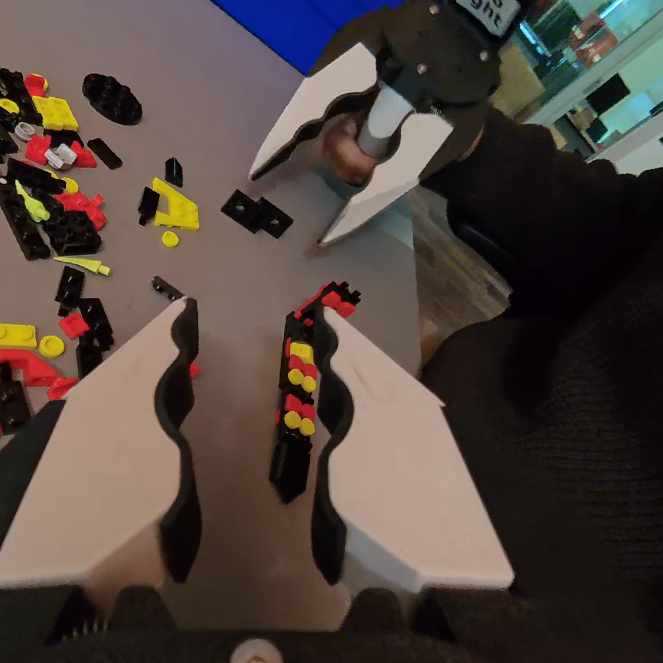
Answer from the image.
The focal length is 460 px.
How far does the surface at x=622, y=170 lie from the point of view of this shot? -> 289.5 centimeters
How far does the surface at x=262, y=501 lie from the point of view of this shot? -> 18.0 centimeters
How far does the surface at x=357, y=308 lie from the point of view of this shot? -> 31.4 centimeters
